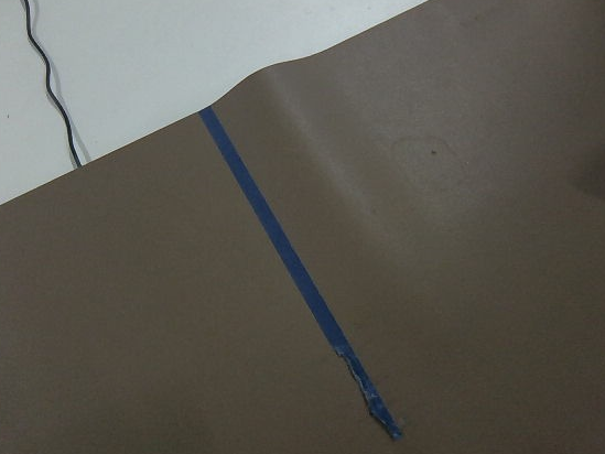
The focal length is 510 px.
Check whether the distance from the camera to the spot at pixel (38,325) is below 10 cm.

No.

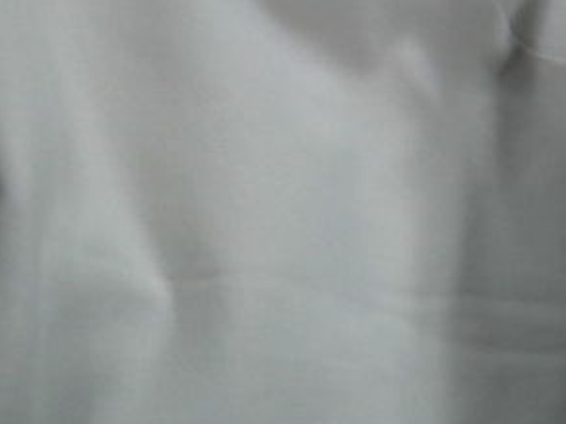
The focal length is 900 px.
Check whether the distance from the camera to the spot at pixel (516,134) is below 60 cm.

Yes.

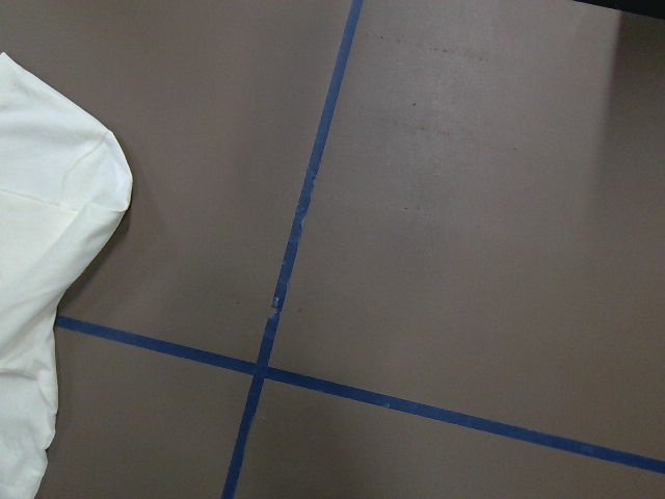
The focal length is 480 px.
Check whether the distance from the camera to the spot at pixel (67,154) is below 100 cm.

Yes.

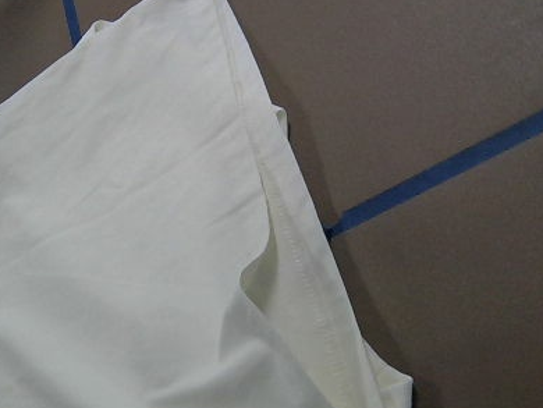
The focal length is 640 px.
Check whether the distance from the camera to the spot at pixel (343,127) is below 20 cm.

No.

